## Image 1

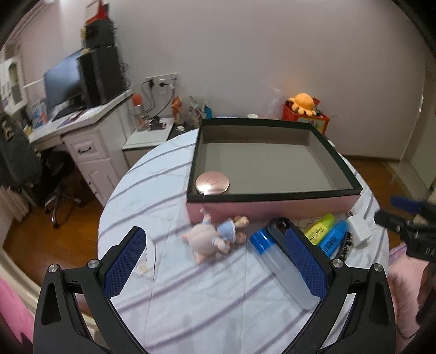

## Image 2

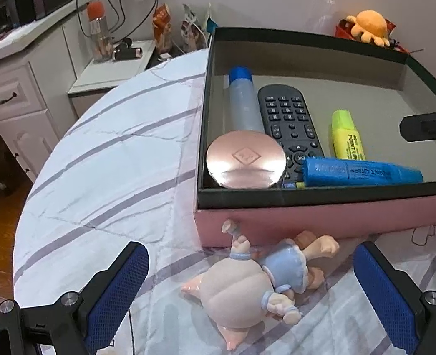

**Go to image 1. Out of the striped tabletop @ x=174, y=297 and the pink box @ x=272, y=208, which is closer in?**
striped tabletop

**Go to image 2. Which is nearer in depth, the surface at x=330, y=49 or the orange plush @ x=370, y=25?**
surface at x=330, y=49

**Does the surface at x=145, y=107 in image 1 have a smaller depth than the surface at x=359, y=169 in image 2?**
No.

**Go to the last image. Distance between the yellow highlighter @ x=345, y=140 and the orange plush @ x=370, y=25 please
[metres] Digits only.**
0.980

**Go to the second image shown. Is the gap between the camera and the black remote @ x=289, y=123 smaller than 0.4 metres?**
Yes.

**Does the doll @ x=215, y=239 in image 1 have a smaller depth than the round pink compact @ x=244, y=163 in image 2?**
No.

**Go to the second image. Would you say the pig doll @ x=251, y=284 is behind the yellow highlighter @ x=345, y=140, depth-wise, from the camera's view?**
No.

